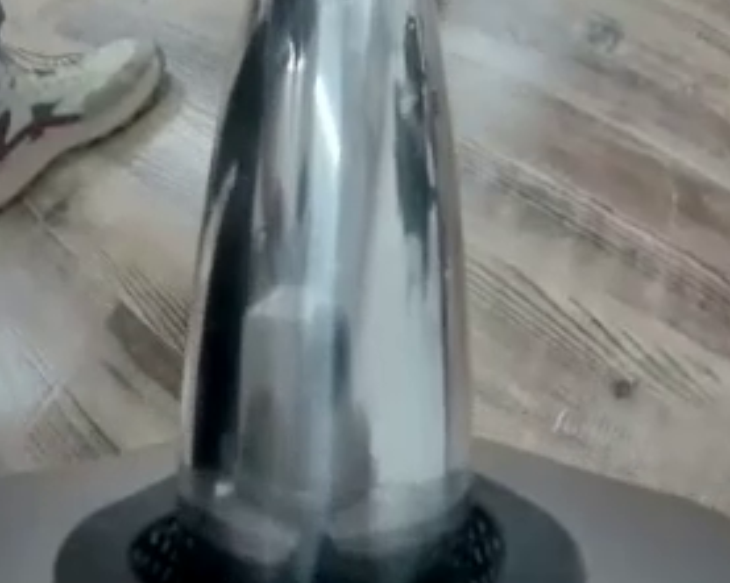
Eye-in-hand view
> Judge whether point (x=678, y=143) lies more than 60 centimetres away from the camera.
Nope.
